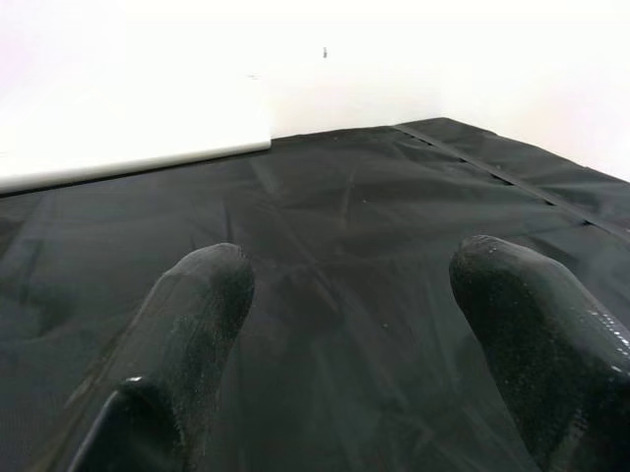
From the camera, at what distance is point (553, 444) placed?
64 mm

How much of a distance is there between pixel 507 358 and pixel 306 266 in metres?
0.22

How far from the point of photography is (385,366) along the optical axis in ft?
0.69

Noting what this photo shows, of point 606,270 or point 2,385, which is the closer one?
point 2,385

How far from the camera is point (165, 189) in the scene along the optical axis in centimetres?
41.3

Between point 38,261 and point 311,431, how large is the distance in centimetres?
25.0

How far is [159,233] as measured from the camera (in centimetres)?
33.6

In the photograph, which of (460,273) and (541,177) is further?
(541,177)

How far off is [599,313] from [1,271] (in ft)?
1.17

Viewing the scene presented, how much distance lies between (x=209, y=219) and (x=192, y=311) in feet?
0.98

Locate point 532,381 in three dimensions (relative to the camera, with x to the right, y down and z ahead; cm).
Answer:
(3.7, 2.6, 6.9)

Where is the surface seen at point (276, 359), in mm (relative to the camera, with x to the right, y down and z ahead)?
(-23, 69, 215)

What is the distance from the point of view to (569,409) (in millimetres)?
61

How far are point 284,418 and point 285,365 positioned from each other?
0.103 ft

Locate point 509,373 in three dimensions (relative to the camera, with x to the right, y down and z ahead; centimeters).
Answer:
(3.7, 2.7, 7.6)

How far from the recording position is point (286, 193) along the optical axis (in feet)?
1.32

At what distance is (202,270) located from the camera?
0.08 metres

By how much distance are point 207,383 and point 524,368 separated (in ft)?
0.18

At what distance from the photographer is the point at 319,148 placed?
1.689 ft

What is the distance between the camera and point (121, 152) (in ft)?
1.45

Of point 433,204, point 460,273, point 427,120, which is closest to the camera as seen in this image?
point 460,273

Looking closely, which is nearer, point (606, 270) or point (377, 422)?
point (377, 422)

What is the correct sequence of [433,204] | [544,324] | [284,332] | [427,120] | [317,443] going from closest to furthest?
[544,324], [317,443], [284,332], [433,204], [427,120]
